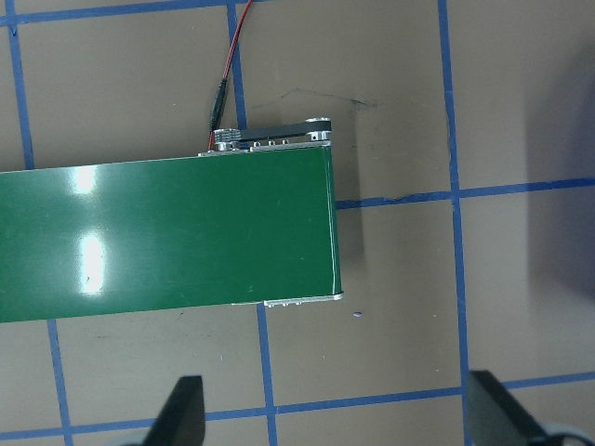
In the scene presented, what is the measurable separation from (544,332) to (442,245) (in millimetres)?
167

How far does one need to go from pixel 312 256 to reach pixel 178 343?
0.203m

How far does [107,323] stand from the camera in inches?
19.76

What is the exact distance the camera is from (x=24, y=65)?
47.2cm

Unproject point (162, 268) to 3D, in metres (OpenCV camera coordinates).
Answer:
(-0.139, 0.046, 0.429)

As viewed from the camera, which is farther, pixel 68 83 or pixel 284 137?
pixel 68 83

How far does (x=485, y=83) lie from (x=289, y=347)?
0.383m

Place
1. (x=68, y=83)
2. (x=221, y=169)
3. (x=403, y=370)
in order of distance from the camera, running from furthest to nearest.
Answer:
(x=403, y=370) > (x=68, y=83) > (x=221, y=169)

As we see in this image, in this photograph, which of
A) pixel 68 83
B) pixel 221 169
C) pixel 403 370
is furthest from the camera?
pixel 403 370

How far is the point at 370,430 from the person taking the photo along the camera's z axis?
20.68 inches

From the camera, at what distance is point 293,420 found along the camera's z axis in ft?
1.708

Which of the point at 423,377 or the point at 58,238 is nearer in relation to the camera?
the point at 58,238

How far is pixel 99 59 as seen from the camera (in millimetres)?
474

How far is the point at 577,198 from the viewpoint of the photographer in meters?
0.508

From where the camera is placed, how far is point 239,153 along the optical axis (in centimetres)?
42.2

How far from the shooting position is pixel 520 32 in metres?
0.488

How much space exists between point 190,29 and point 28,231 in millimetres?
272

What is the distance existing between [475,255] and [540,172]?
0.123m

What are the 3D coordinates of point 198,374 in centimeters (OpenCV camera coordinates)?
(-12.2, 18.2, 51.1)

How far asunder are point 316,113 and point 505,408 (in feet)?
1.347

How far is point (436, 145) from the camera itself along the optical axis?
0.496m

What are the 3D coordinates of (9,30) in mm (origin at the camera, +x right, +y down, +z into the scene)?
(-321, -212, 469)

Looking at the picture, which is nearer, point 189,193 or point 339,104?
point 189,193
